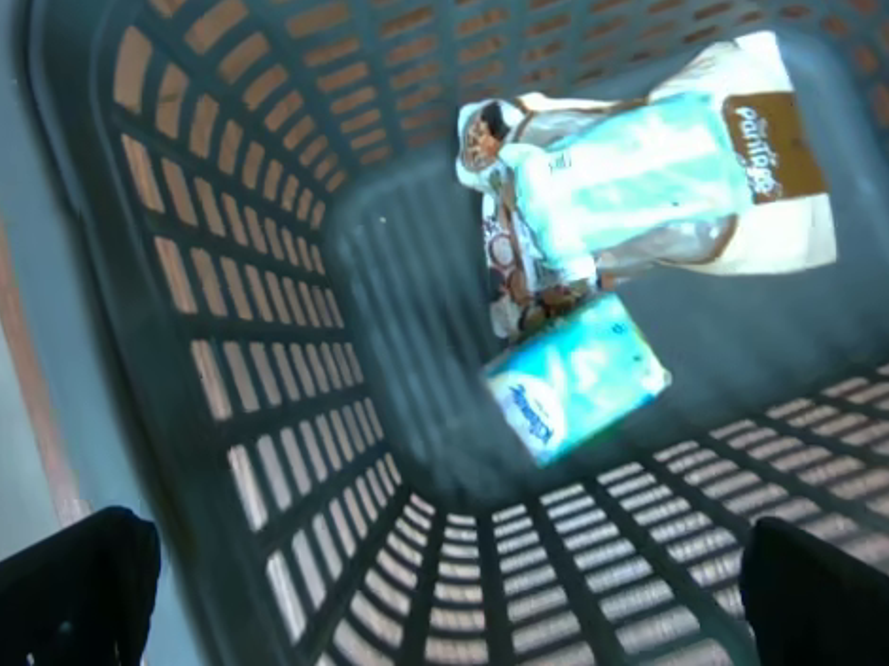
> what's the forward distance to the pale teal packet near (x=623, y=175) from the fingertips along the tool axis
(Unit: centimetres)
Approximately 27.4 centimetres.
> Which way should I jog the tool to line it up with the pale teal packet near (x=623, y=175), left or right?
Right.
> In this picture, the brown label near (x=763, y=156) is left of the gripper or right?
Right.
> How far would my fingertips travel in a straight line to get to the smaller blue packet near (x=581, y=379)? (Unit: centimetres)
Approximately 19.5 centimetres.
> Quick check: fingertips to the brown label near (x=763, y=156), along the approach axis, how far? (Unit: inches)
Approximately 12.1 inches.
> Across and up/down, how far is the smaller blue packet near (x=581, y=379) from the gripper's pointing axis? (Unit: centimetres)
6.3 centimetres right and 7.2 centimetres down.
